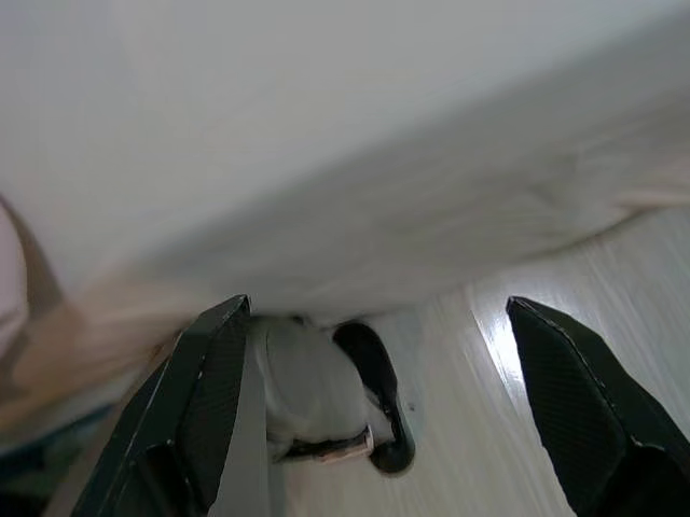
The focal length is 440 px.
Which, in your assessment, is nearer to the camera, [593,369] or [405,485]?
[593,369]

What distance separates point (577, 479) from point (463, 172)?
0.472ft

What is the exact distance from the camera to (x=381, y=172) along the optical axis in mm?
178

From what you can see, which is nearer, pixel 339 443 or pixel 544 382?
pixel 544 382

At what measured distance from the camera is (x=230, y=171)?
0.544ft

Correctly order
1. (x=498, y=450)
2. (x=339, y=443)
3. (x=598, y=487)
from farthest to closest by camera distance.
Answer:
1. (x=498, y=450)
2. (x=339, y=443)
3. (x=598, y=487)

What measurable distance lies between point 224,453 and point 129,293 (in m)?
0.124

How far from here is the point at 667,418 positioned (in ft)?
0.229

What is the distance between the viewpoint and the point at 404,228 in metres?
0.236

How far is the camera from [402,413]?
1.877 feet

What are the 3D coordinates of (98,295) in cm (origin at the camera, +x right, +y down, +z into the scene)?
(-10.3, 1.8, 18.2)

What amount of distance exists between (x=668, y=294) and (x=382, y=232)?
52.2 centimetres

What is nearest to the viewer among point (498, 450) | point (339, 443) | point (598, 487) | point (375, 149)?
point (598, 487)

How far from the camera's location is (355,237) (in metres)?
0.222

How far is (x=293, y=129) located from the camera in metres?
0.164

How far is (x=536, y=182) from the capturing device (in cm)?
24.1

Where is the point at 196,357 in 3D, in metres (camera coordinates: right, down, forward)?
(-0.028, 0.019, 0.082)

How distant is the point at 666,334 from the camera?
552 mm

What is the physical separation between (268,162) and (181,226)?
43mm

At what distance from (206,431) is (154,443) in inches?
0.56

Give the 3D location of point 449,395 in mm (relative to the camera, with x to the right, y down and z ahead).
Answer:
(136, 187, 574)

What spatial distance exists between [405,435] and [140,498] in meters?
0.559

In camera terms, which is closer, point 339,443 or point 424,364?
point 339,443
